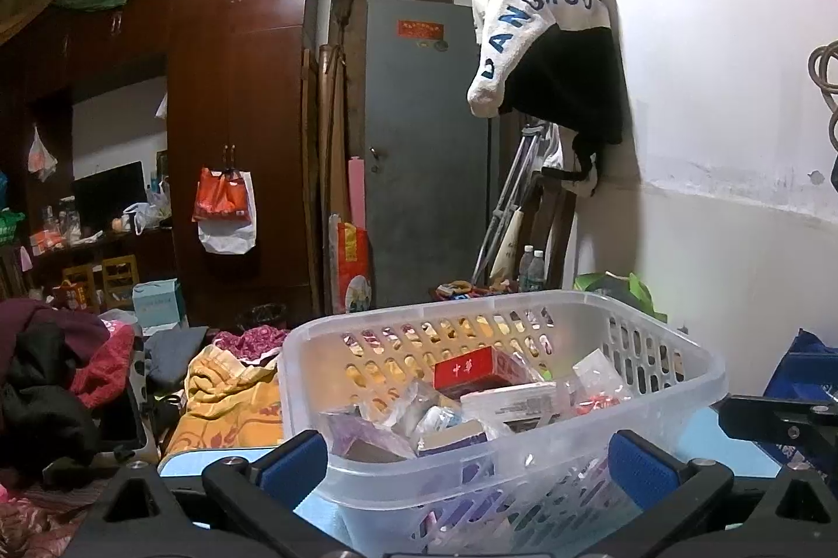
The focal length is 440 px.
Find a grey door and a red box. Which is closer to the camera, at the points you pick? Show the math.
Grey door: pixel (426, 155), depth ≈ 248.1 cm
Red box: pixel (464, 368), depth ≈ 33.5 cm
Comparison: 33.5 < 248.1
Closer to the camera: red box
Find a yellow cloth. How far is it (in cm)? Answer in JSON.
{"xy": [228, 406], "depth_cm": 91.8}
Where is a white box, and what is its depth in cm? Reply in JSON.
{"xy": [514, 406], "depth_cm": 30.2}
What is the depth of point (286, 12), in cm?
166.3
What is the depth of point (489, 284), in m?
1.91
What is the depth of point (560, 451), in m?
0.20
